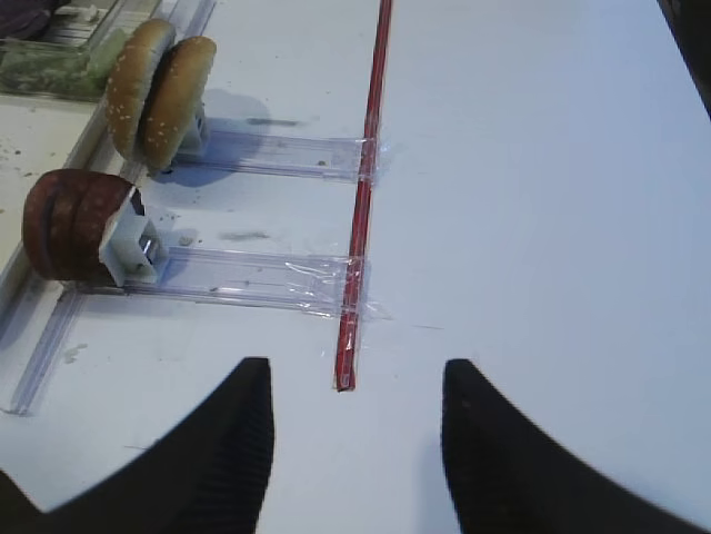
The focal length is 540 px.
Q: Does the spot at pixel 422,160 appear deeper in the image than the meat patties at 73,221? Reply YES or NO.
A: YES.
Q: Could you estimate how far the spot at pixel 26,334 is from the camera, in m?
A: 0.287
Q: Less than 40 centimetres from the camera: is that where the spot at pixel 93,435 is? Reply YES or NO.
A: YES.
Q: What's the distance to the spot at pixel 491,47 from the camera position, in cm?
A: 45.7
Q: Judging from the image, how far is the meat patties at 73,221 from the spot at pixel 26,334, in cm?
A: 7.3
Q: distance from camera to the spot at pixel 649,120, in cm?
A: 41.3
